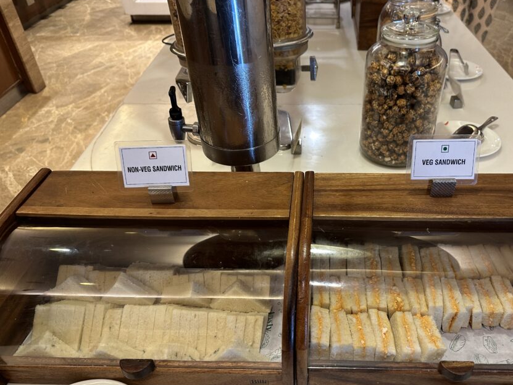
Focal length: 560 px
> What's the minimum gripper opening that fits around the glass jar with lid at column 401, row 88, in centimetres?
~13.0 centimetres
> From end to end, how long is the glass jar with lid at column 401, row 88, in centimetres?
~26.0 centimetres
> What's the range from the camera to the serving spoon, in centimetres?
~112.8 centimetres
